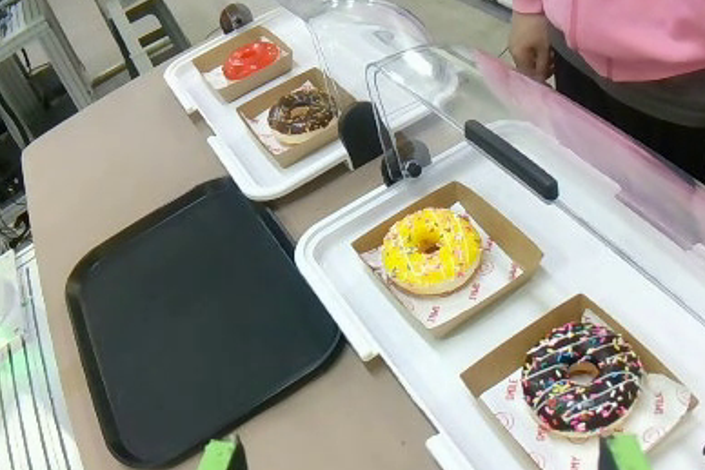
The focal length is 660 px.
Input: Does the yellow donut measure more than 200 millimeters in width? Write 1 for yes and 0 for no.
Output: 0
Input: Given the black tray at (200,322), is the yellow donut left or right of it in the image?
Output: right
